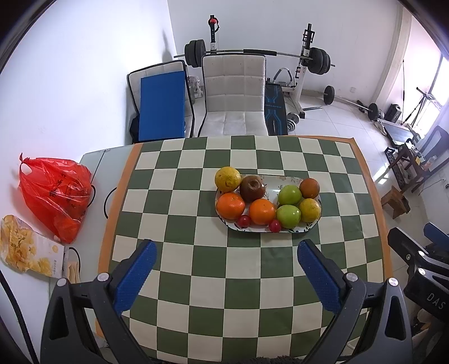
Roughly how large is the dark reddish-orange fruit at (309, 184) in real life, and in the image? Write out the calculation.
Real span ≈ 4.9 cm
Edges: (309, 177), (309, 198)
Span in the image = 198 − 177 = 21 px
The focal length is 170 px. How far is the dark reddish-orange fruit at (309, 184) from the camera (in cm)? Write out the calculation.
Distance from the camera = focal length × real span ÷ span in the image = 170 × 4.9 ÷ 21 = 39.7 cm
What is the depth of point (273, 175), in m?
0.443
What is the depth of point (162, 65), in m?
0.799
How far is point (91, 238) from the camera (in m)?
0.397
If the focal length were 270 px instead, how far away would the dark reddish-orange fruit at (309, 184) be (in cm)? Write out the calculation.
Distance from the camera = focal length × real span ÷ span in the image = 270 × 4.9 ÷ 21 = 63.0 cm
